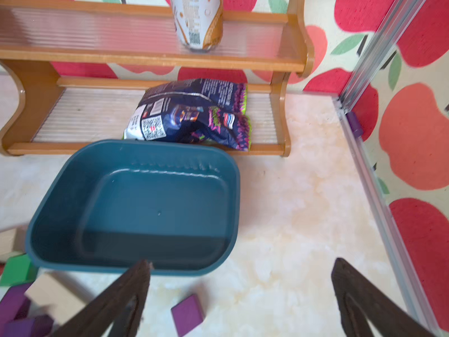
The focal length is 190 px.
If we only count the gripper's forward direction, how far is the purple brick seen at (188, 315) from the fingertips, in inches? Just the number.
2.3
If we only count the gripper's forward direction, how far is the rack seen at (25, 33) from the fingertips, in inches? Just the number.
9.4
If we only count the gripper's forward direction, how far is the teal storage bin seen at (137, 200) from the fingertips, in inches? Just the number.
7.3
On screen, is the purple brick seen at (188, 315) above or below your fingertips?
below
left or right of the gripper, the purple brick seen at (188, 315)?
left
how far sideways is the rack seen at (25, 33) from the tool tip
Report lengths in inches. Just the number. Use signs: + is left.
11.6
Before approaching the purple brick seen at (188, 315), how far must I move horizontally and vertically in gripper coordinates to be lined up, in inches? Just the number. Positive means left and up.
[2.4, -6.2]
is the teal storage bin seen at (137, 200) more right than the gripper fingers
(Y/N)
N
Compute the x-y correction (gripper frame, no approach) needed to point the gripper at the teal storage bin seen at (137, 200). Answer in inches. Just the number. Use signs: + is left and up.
[6.6, -4.0]
